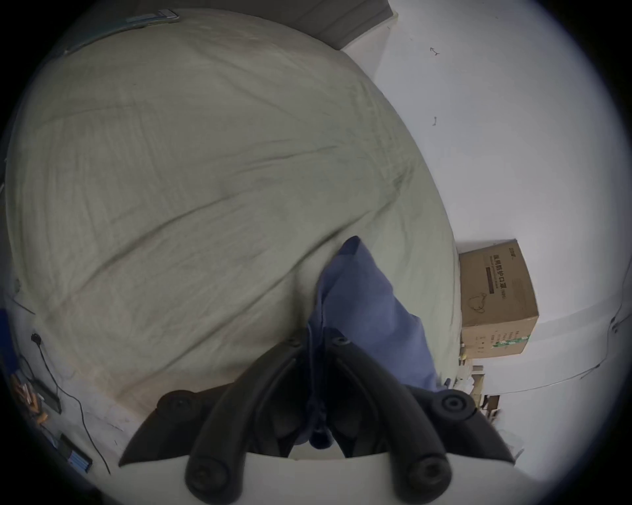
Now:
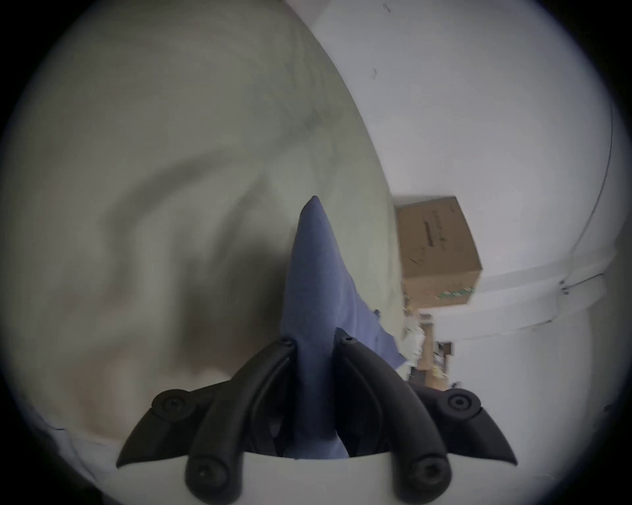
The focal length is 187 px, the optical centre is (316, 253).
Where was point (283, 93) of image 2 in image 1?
[374, 159]
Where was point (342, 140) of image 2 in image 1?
[416, 194]
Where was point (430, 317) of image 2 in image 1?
[482, 367]
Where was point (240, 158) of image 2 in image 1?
[358, 227]
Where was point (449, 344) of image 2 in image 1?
[497, 397]
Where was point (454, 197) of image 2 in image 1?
[515, 240]
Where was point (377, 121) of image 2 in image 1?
[440, 166]
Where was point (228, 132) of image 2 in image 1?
[349, 204]
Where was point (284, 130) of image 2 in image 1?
[380, 196]
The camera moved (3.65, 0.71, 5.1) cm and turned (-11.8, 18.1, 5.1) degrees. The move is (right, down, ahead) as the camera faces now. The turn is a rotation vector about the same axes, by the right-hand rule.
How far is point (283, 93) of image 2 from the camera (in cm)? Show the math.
In image 1: (374, 159)
Lens distortion: too large to triangulate
Depth by eye ~ 17.8 cm
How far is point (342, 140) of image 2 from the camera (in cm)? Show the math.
In image 1: (416, 194)
Lens distortion: too large to triangulate
Depth by eye ~ 35.9 cm
